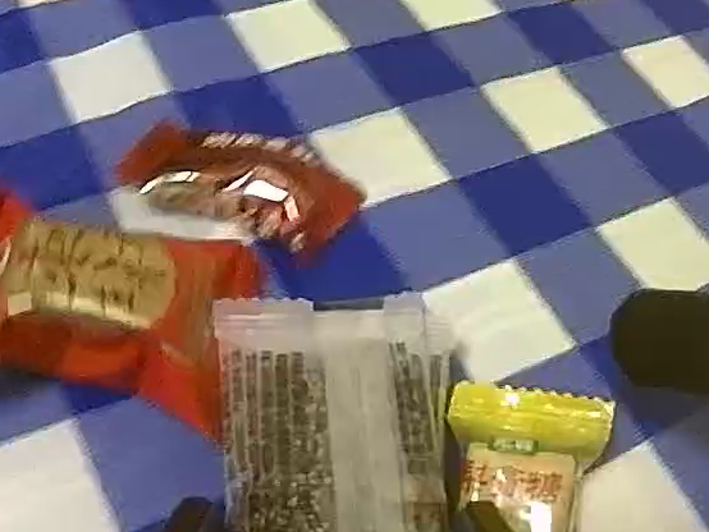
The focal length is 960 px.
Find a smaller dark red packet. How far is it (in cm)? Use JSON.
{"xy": [271, 186], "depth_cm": 22.3}
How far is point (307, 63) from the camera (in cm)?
26.6
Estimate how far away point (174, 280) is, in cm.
18.3
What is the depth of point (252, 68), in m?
0.26
